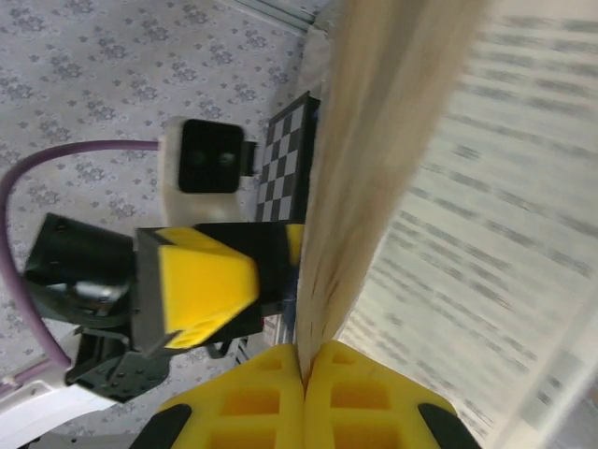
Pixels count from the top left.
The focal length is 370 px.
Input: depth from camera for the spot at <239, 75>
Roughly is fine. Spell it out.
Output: seven hundred sixty-six millimetres
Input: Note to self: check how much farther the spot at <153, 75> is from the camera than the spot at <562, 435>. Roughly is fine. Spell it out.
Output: four hundred fifty-two millimetres
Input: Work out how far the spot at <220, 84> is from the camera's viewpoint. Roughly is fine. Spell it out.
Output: seven hundred fifty-two millimetres
